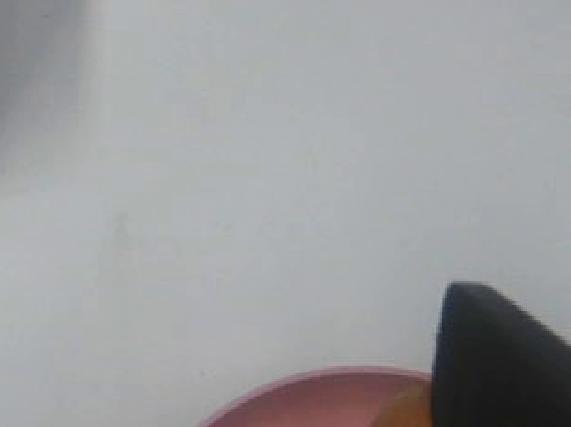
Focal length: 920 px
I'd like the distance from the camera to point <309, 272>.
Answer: Estimated at 44.9 centimeters.
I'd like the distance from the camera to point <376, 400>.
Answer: Estimated at 39.7 centimeters.
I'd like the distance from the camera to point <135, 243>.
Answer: Estimated at 45.5 centimeters.
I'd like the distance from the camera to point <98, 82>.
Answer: Estimated at 52.6 centimeters.
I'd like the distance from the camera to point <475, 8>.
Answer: Estimated at 58.0 centimeters.
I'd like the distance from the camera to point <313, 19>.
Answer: Estimated at 56.9 centimeters.
